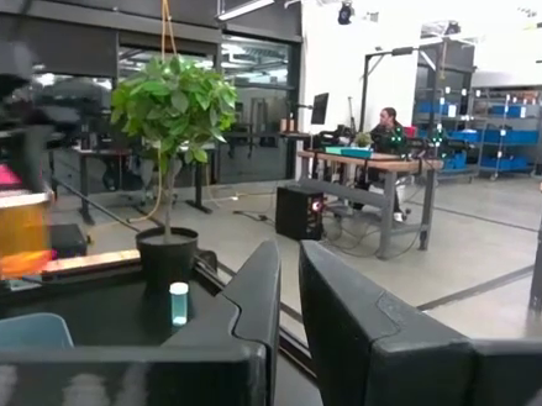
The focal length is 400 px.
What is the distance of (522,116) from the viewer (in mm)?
5581

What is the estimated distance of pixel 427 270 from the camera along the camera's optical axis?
3119 mm

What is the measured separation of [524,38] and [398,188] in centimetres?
347.1

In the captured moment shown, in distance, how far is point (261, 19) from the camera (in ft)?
16.592

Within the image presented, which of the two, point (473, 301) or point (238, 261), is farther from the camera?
point (238, 261)

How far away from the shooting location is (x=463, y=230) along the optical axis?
4190 mm

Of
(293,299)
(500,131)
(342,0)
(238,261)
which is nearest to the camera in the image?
(293,299)

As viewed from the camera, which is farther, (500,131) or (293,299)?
(500,131)

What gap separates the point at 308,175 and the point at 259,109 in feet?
5.089

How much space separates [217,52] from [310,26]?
1.320 meters

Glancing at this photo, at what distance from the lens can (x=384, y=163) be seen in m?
3.204

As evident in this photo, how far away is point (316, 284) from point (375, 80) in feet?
14.962

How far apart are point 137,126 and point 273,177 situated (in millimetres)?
5003

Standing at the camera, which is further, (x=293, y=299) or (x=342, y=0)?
(x=342, y=0)

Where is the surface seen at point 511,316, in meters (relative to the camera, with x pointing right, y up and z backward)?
(1.433, -0.676, -2.437)

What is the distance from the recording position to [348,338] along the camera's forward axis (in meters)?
0.068

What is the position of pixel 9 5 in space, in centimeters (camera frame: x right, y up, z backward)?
(-244.9, 184.7, -356.9)

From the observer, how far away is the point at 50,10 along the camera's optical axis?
3.800 meters

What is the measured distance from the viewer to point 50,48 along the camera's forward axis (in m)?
3.891

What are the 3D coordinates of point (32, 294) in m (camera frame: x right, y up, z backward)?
(-0.420, -0.161, -0.690)

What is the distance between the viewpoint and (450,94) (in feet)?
18.640

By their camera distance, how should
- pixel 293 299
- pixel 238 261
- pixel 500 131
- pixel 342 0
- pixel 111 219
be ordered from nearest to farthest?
pixel 293 299 → pixel 238 261 → pixel 111 219 → pixel 342 0 → pixel 500 131

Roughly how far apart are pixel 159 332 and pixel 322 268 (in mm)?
569
